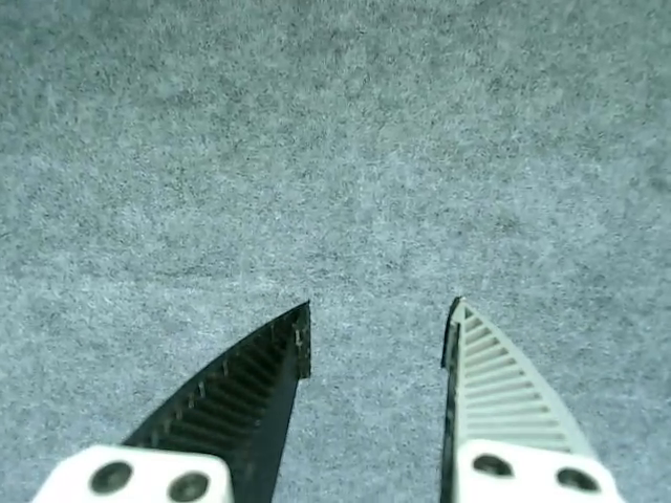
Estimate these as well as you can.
Q1. How far off is the point at (650, 86) from whoever took this picture?
A1. 18.8 centimeters

Q2. Tell me the distance from the camera to the worktop at (316, 126).
A2. 19.8 centimeters

Q3. I want to know how far the worktop at (316, 126) is from the point at (650, 86).
A3. 13.4 centimeters

